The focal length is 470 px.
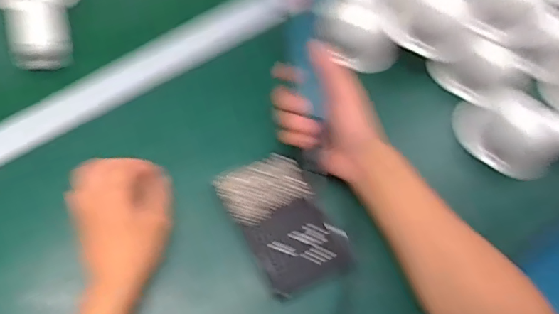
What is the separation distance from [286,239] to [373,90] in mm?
285

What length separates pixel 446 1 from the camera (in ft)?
2.01

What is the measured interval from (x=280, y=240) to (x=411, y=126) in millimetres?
279

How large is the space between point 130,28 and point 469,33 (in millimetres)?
652

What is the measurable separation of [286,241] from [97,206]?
0.637 ft

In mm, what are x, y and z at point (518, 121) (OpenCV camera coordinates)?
(256, -35, 565)

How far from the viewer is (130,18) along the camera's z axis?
37.94 inches

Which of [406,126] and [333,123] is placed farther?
[406,126]

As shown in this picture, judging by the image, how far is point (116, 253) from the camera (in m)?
0.42

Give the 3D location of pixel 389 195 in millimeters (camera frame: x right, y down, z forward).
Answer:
(106, 40, 483)

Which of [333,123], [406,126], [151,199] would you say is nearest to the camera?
[151,199]

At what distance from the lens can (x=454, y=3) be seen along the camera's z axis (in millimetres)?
606

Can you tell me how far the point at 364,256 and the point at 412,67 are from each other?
0.27 metres

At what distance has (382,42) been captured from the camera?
23.21 inches

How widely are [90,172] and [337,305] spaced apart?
11.17 inches

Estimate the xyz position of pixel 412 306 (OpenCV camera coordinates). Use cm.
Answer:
(13.2, 15.3, 48.8)

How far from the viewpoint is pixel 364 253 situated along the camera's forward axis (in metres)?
0.50

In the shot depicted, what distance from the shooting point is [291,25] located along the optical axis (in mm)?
525

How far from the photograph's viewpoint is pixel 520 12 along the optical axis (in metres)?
0.61

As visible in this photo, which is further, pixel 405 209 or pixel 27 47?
pixel 27 47

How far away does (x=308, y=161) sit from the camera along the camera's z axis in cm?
51.2

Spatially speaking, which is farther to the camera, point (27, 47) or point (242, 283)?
point (27, 47)

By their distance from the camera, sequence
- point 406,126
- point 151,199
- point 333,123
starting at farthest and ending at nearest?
point 406,126, point 333,123, point 151,199
